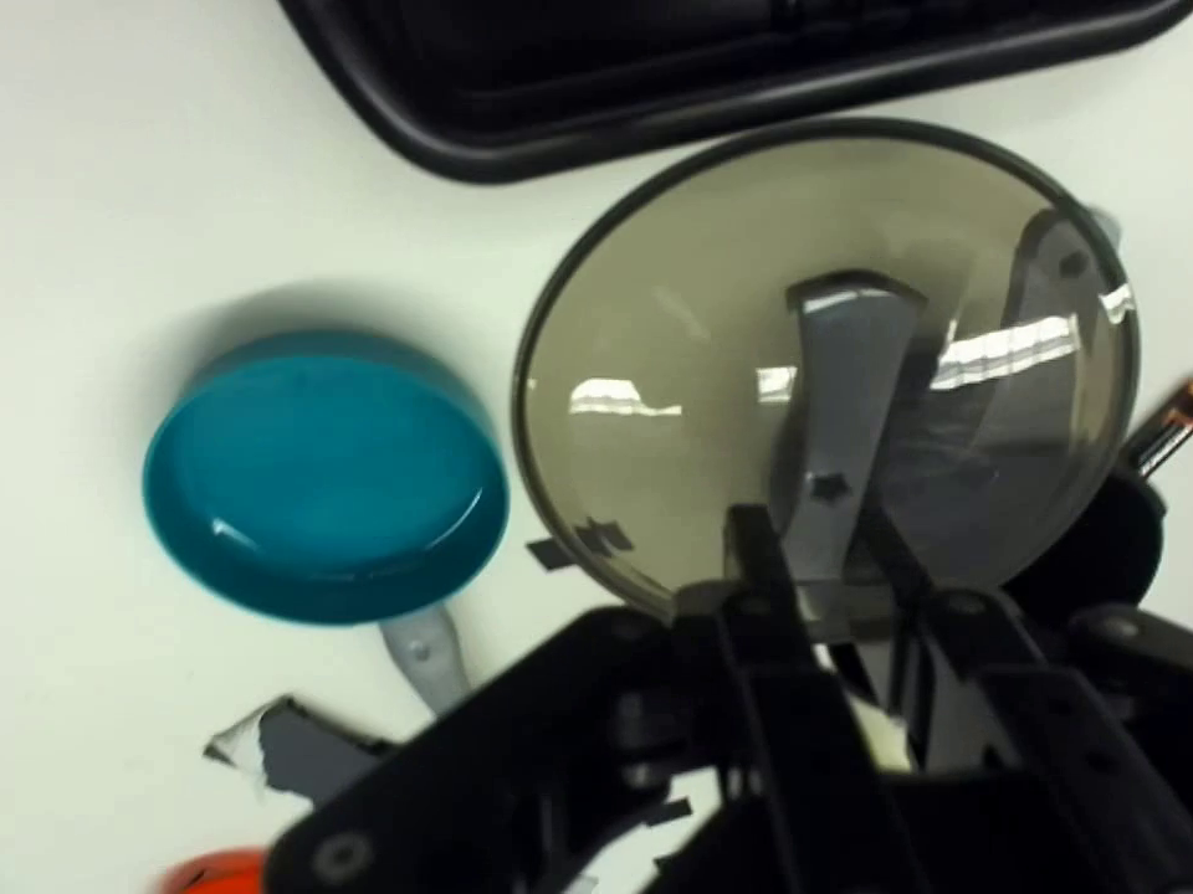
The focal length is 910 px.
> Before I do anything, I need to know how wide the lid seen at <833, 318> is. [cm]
Roughly 7.6 cm.
